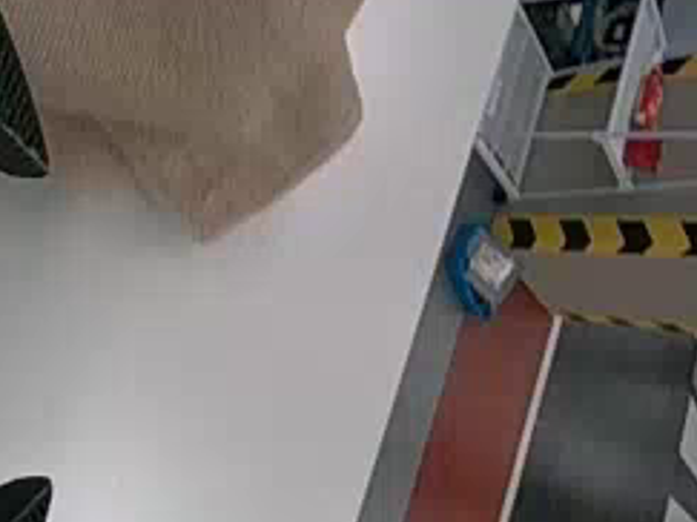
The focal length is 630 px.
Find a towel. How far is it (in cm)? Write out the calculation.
Pixel: (230, 139)
Edges: (47, 110), (359, 110)
Apparent size = 359 − 47 = 312 px
Real size ≈ 15.1 cm
Distance = focal length × real size / apparent size = 630 × 15.1 / 312 = 30.5 cm
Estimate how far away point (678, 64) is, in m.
2.12
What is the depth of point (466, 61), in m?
0.52
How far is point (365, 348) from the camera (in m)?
0.46
